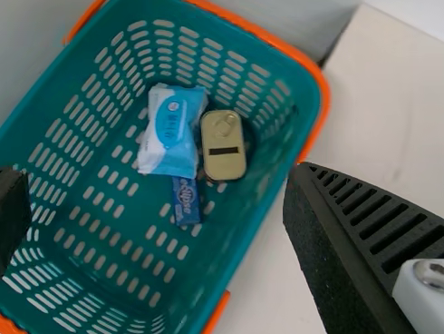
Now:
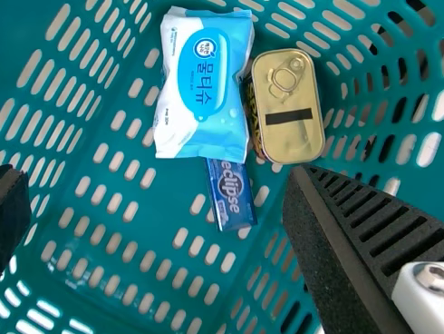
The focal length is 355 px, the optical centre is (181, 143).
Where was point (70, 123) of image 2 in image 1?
[86, 145]
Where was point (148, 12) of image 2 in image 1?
[142, 85]
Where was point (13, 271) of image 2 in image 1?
[35, 240]
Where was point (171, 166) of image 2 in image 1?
[149, 182]
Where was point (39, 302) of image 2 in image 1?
[49, 263]
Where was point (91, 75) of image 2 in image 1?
[102, 116]
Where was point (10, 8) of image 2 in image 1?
[68, 72]
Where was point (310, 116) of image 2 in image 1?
[237, 151]
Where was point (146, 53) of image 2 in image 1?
[139, 110]
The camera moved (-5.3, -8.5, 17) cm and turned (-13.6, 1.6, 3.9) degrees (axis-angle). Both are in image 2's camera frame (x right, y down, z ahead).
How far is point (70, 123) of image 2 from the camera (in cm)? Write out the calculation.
Match in image 1: (86, 145)
Lens distortion: small
With the camera's turn undone = (86, 145) rotated by (13.6, -1.6, -3.9) degrees = (70, 66)
Shift in y = 66 - 123 = -57 px
Pixels from centre = 66 - 143 = -77 px
Depth = (focal length * move down - pixels from centre * move ahead) / shift = (355 * (-8.5) - (-77) * 17) / (-57) = (-3017.5 - (-1309)) / (-57) = -1708.5 / (-57) = 30.0 cm
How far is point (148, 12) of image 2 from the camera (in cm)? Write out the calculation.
Match in image 1: (142, 85)
Lens distortion: small
With the camera's turn undone = (142, 85) rotated by (13.6, -1.6, -3.9) degrees = (122, -4)
Shift in x = 122 - 148 = -26 px
Pixels from centre = 122 - 181 = -59 px
Depth = (focal length * move right - pixels from centre * move ahead) / shift = (355 * (-5.3) - (-59) * 17) / (-26) = (-1881.5 - (-1003)) / (-26) = -878.5 / (-26) = 33.8 cm
